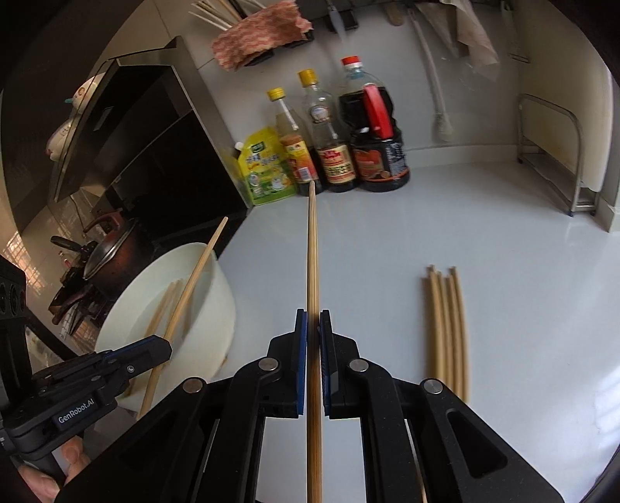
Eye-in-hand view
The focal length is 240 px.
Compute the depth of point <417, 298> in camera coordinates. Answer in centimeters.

24.1 cm from the camera.

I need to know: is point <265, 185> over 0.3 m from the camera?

yes

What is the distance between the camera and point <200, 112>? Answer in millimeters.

Depth: 408 mm.

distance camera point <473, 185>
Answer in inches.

Approximately 13.5 in.

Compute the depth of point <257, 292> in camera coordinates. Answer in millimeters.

343 mm.

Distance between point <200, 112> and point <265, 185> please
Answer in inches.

About 9.5 in.

